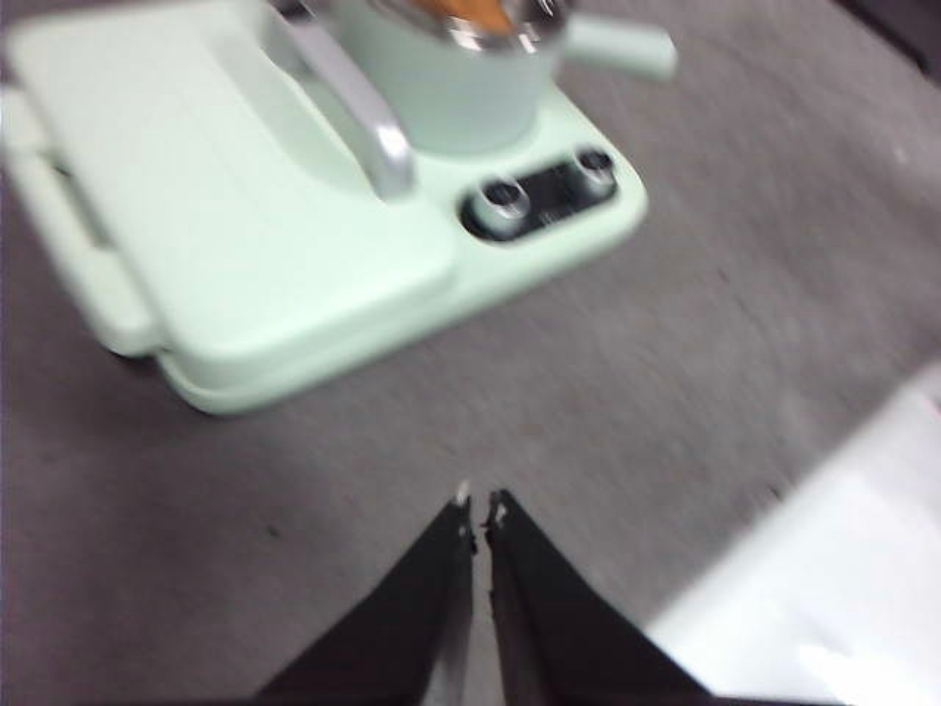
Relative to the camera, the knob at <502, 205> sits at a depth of 42.7 centimeters.
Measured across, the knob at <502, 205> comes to 3.6 centimeters.
